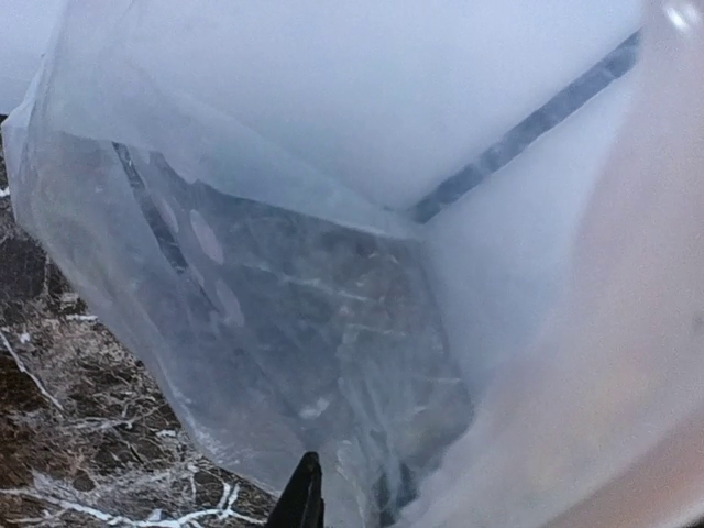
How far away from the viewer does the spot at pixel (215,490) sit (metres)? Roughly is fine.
0.26 m

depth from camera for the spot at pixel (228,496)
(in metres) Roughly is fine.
0.26 m

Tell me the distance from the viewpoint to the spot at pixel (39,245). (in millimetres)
254 mm

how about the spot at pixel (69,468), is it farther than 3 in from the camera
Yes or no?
yes

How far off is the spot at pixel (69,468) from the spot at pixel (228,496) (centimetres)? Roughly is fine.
13 cm

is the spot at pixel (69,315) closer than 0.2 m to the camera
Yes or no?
no

